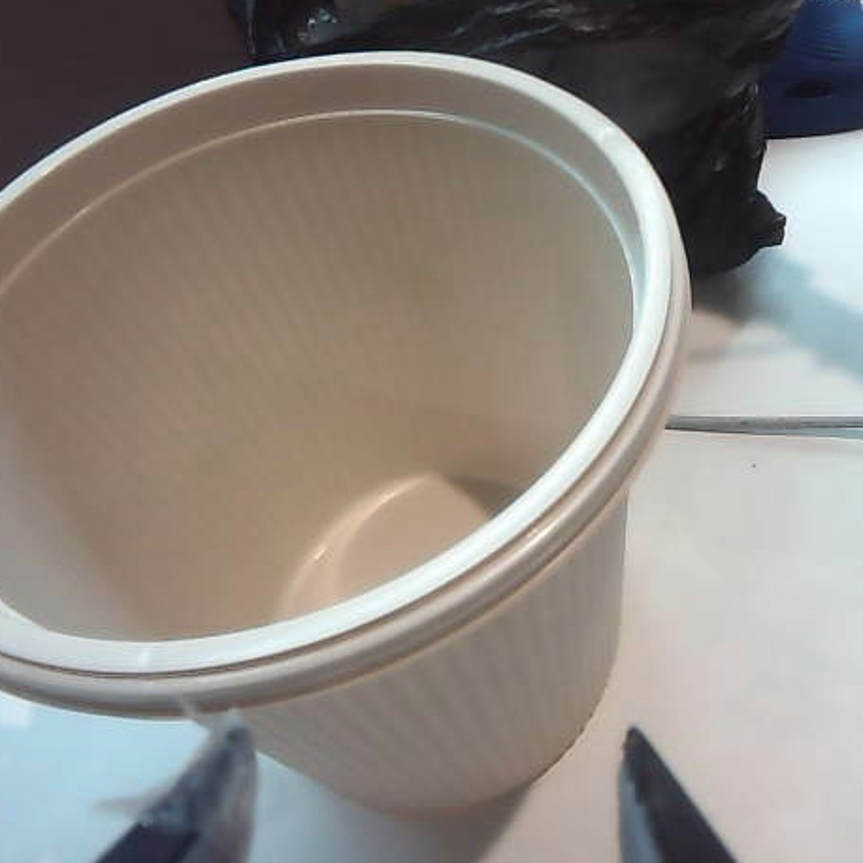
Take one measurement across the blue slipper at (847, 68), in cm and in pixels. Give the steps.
Actual span ≈ 9.9 cm
Edge pixels: (847, 0), (847, 129)
Apparent span = 129 - 0 = 129 px
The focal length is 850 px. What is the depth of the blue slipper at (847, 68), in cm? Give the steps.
Depth = focal length × actual span / apparent span = 850 × 9.9 / 129 = 65.2 cm
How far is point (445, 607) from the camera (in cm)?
19.2
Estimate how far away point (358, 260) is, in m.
0.38
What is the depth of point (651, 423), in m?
0.22
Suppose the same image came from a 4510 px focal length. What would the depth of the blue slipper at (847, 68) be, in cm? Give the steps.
Depth = focal length × actual span / apparent span = 4510 × 9.9 / 129 = 346.1 cm
